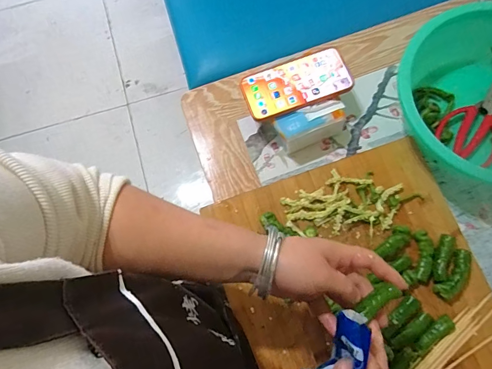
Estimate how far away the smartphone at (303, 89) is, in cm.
55.8
